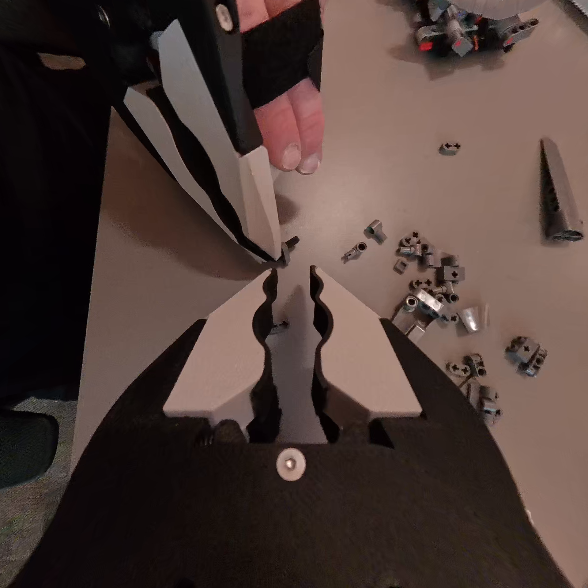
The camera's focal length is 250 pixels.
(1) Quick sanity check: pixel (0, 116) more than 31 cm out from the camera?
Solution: nope
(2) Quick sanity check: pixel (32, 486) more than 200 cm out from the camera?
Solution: nope
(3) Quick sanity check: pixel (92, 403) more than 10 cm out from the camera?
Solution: yep
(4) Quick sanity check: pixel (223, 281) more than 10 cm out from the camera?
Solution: yep
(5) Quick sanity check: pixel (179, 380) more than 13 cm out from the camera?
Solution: nope
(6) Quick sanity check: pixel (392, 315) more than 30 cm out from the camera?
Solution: nope
